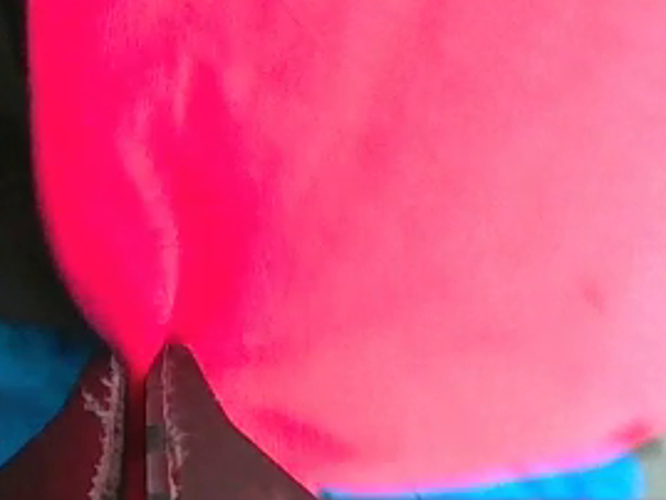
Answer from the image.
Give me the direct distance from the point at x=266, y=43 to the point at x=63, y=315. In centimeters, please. 5.1 centimeters
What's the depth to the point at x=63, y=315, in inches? 5.4 inches
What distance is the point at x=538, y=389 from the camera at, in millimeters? 208 millimeters
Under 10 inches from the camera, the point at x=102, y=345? Yes
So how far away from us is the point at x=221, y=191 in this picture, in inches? 5.8 inches
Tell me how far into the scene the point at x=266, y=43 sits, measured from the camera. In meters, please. 0.147 meters
